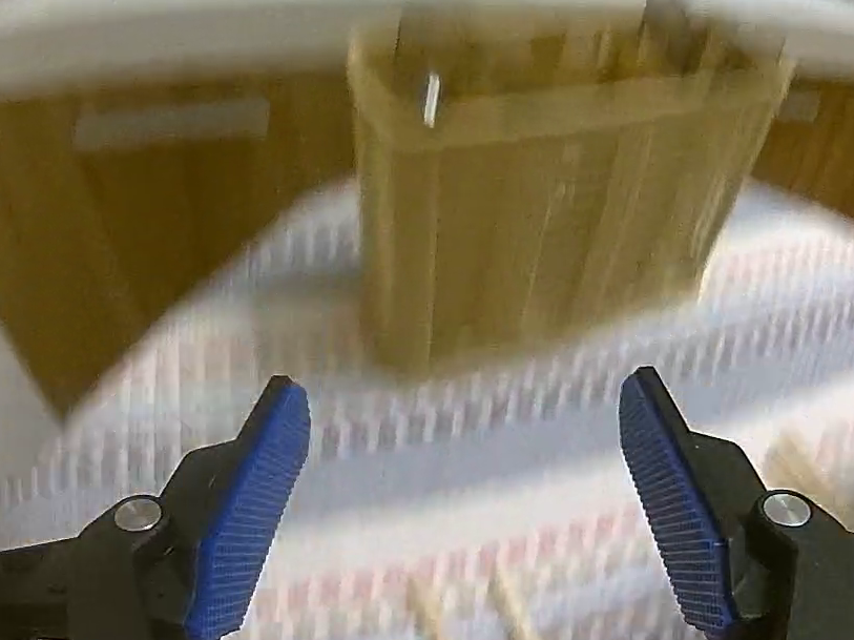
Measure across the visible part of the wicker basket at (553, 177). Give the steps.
True size ≈ 14.0 cm
Opposite edges: (565, 18), (585, 328)
Apparent size = sqrt((585 - 565)^2 + (328 - 18)^2) = 311 px
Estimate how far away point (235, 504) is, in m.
0.082
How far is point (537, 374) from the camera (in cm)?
29.5
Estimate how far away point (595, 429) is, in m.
0.276
